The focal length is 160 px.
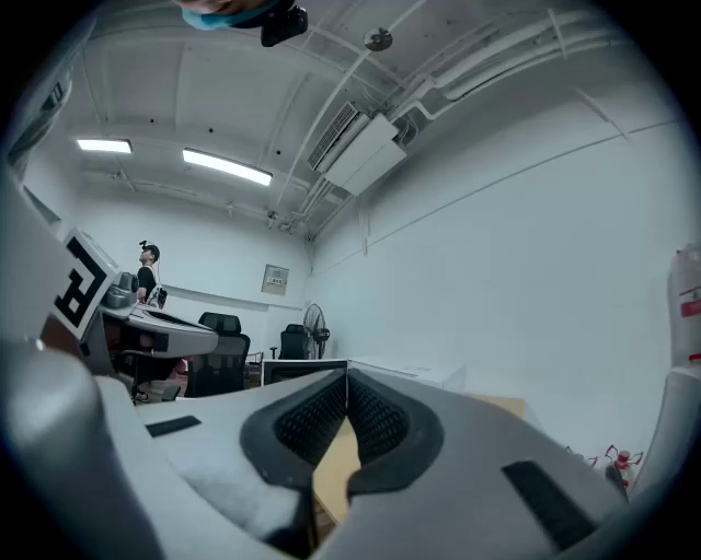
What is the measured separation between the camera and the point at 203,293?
7.268 ft

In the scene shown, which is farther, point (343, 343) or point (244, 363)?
point (343, 343)

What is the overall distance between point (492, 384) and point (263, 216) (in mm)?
3629

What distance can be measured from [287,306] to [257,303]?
0.535m

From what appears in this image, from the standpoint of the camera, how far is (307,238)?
3338mm

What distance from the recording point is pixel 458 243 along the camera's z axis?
1045mm

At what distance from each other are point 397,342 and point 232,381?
1.375m

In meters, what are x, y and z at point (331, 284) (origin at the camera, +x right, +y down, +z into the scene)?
(-0.290, -0.014, 2.450)

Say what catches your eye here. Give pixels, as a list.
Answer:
- microwave (412, 376)

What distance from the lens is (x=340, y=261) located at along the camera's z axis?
2.369 meters

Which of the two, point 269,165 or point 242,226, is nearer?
point 269,165

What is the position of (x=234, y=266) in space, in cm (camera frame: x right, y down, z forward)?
(-201.3, -34.2, 253.2)

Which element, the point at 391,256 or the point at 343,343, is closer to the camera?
the point at 391,256

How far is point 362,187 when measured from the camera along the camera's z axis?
6.054ft

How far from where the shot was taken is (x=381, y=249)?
5.624ft

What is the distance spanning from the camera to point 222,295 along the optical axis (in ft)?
7.765

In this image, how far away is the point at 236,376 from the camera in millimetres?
1060

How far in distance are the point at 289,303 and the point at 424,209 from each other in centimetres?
263.8
